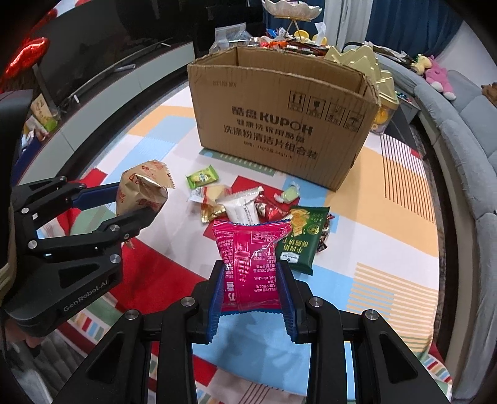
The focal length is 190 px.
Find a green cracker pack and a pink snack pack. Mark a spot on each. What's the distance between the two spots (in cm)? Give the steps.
Green cracker pack: at (297, 249), depth ≈ 19.9 cm
Pink snack pack: at (245, 247), depth ≈ 11.3 cm
Offset across the image ≈ 5.6 cm
Depth offset = 19.9 − 11.3 = 8.6 cm
Total distance = √(offset across the image² + depth offset²) = √(5.6² + 8.6²) = 10.3 cm
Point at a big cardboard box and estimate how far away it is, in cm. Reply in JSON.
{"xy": [299, 115], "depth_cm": 18.5}
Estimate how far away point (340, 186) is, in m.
0.269
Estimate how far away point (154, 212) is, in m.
0.146
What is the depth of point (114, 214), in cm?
24.9
